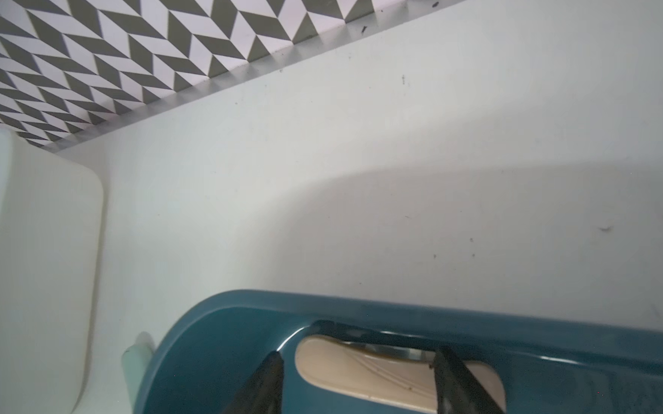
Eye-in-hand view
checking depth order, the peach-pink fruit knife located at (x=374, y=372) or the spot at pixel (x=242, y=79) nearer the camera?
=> The peach-pink fruit knife located at (x=374, y=372).
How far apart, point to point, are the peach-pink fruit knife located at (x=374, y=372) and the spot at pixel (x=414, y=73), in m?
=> About 0.158 metres.
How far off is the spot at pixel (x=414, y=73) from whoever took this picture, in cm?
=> About 16.2 centimetres.
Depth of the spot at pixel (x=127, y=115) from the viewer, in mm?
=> About 283 millimetres.
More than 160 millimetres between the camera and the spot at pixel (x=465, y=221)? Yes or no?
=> No.
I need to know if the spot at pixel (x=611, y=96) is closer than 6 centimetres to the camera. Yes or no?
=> No.
